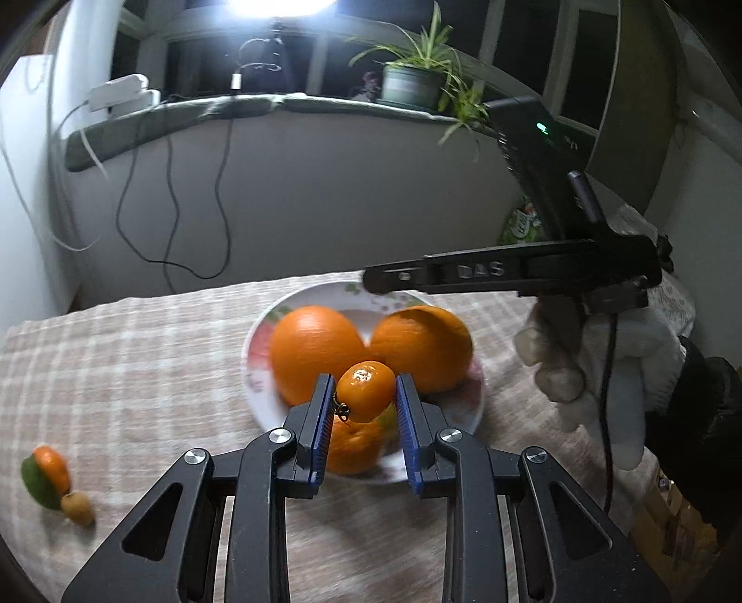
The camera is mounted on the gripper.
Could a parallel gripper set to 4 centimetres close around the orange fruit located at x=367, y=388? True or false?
True.
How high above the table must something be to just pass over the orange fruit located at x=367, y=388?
~9.7 centimetres.
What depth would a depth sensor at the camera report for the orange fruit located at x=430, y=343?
~16.6 centimetres.
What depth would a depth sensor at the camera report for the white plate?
~18.9 centimetres.
